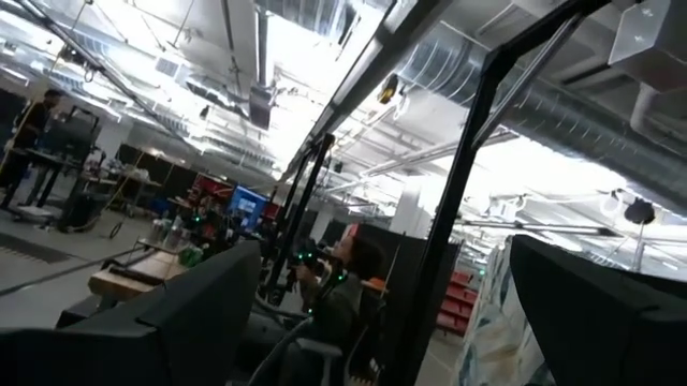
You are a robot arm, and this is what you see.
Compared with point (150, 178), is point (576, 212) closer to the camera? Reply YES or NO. YES
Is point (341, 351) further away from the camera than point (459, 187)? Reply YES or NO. YES
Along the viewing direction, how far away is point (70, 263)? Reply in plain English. Estimated at 3.97 m.
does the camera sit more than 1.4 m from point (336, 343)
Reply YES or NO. YES
